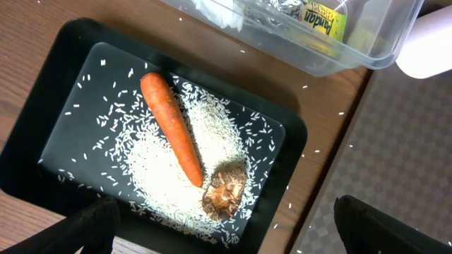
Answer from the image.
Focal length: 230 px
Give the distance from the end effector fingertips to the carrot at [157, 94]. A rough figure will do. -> Approximately 17 cm
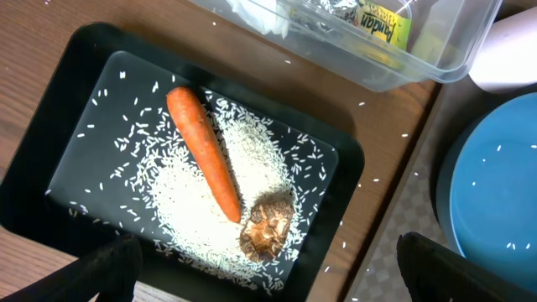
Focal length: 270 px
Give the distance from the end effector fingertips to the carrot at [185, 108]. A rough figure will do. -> Approximately 18 cm
